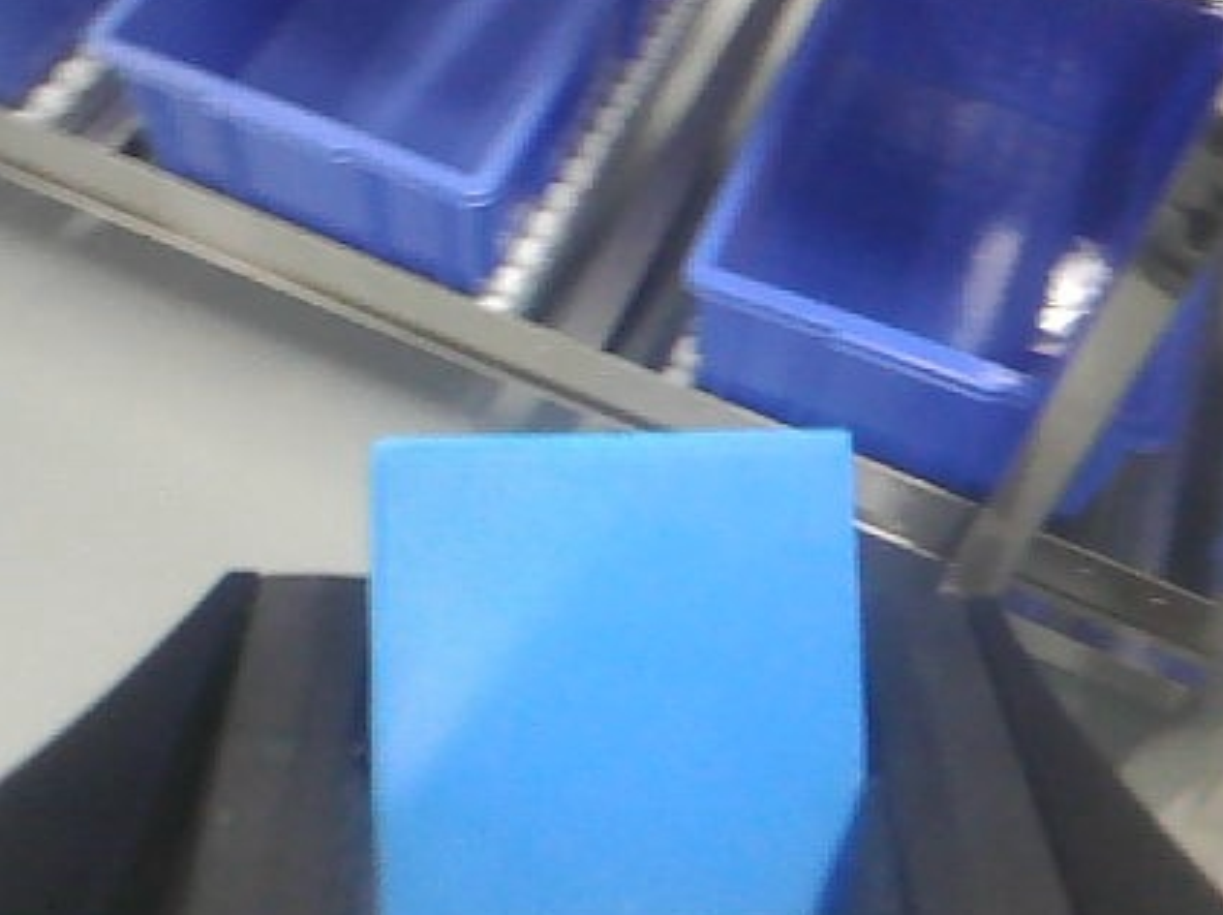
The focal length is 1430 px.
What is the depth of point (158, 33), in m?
1.132
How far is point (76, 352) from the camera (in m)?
1.267
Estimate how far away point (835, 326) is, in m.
0.953
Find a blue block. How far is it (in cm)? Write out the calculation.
Location: (617, 727)
Edge pixels: (371, 691), (859, 684)
Size in the image = sqrt((859 - 371)^2 + (691 - 684)^2) = 488 px
Actual size: about 3.6 cm
Distance from the camera = focal length * actual size / size in the image = 1430 * 3.6 / 488 = 10.5 cm
